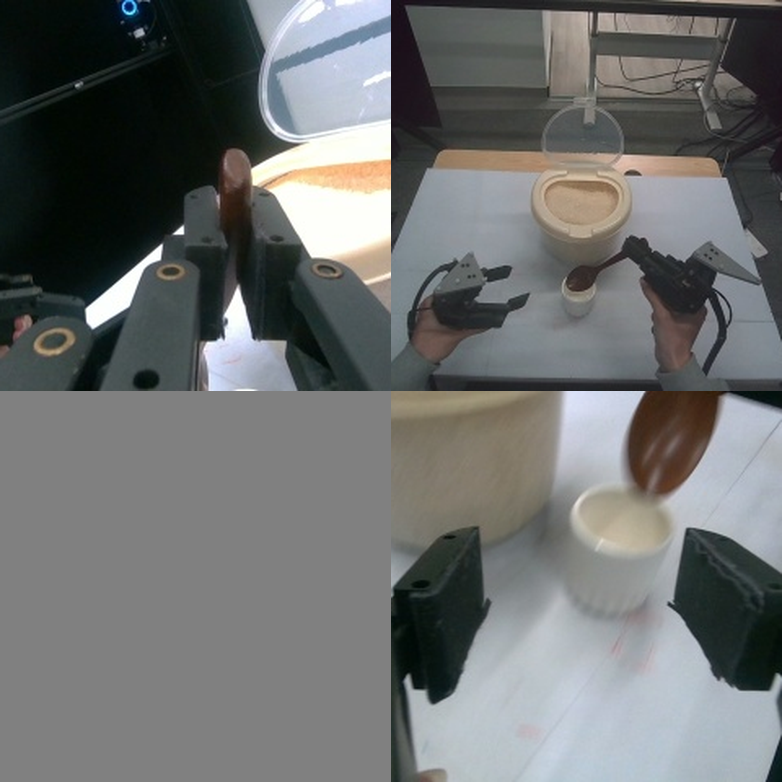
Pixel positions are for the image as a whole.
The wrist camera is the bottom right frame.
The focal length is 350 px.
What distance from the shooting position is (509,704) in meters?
0.208

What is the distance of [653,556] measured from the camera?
206 mm

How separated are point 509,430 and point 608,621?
140 millimetres

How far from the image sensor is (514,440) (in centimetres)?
20.5

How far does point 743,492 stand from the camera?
1.210 ft

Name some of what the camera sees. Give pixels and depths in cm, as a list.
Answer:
- small white cup (620, 557): 20.2 cm

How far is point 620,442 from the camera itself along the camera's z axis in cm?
40.2

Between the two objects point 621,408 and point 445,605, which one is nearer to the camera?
point 445,605

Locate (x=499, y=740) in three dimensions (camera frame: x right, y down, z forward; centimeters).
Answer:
(-4.9, 8.7, 19.5)

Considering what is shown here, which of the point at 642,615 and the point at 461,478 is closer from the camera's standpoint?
the point at 461,478

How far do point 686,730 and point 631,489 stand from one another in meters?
0.153

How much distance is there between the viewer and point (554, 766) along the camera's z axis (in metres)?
0.191

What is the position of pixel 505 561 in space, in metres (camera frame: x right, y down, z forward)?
(-0.064, -0.020, 0.276)

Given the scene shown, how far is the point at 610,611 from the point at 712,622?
150 mm

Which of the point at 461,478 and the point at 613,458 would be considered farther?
the point at 613,458

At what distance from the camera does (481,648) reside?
22.8 centimetres

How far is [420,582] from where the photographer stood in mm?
79

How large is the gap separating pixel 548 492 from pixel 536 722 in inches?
6.93
